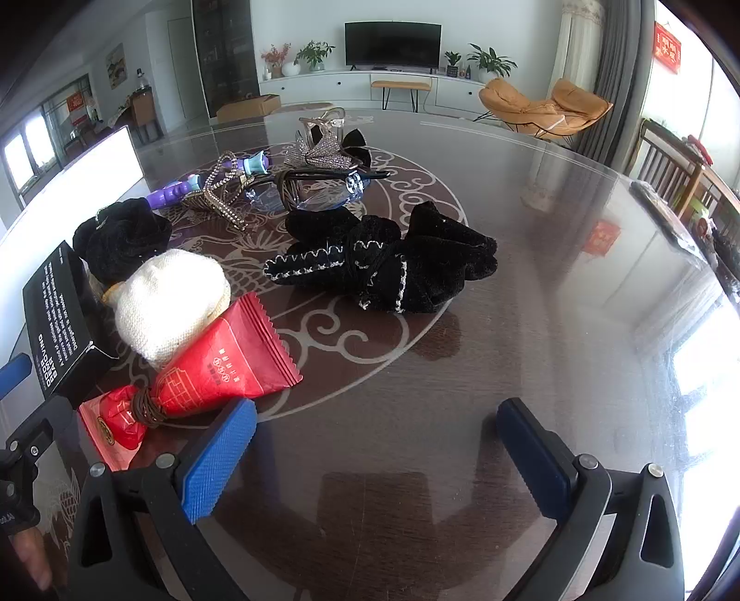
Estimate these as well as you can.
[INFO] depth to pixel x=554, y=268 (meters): 0.17
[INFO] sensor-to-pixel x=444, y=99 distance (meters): 1.91
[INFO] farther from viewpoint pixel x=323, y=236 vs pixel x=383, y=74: pixel x=383, y=74
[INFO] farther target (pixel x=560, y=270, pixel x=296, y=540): pixel x=560, y=270
